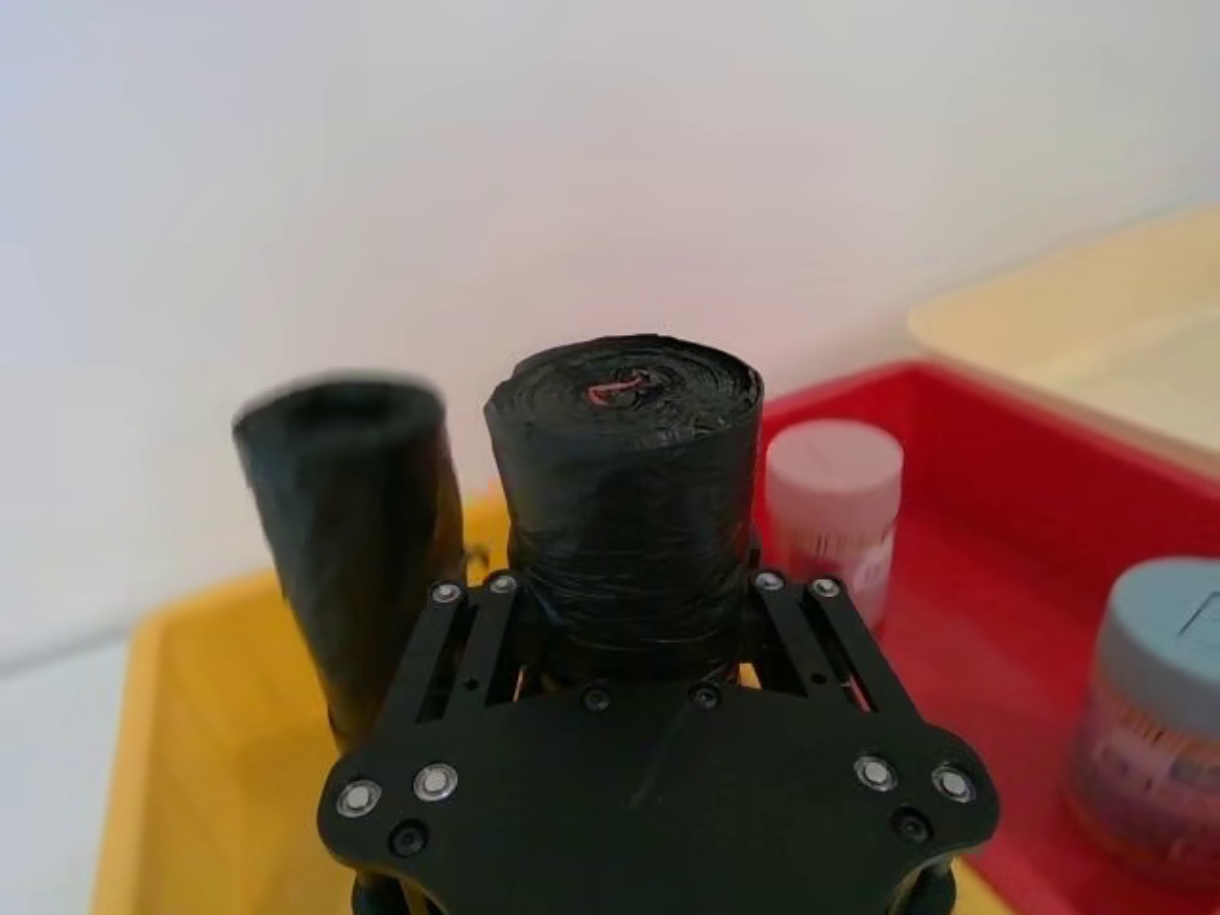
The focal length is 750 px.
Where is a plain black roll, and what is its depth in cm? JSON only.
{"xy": [351, 513], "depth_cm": 16.3}
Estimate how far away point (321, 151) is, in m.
0.299
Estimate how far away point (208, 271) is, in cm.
30.1
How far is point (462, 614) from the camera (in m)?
0.149
